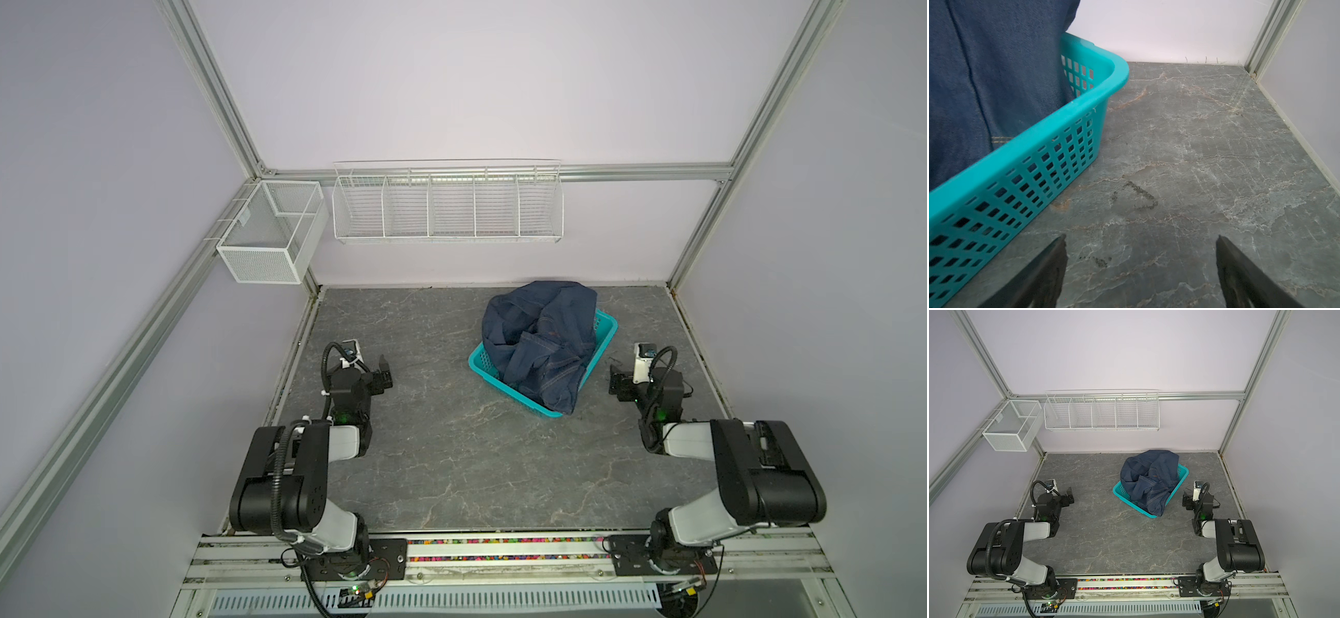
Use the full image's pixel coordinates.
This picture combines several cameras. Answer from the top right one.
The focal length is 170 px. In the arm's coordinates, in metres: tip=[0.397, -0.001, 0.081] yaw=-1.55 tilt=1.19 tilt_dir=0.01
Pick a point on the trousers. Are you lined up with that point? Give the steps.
Trousers: pixel (958, 80)
Going straight down, the gripper lands at: (1137, 269)
Error right in the picture ≈ -0.134 m
Error up in the picture ≈ 0.098 m
Picture right, in the arm's axes = (cos(yaw), sin(yaw)) = (cos(-1.55), sin(-1.55)) = (0.021, -1.000)
Picture up, in the arm's axes = (-sin(yaw), cos(yaw)) = (1.000, 0.021)
Move = error right × picture right + error up × picture up = -0.134 × (0.021, -1.000) + 0.098 × (1.000, 0.021) = (0.095, 0.136) m
Target = tip + move = (0.397, -0.001) + (0.095, 0.136) = (0.492, 0.135) m
Length of the move = √(0.095² + 0.136²) = 0.166 m
Lined up (within 0.02 m)? 0.166 ≥ 0.02, so no
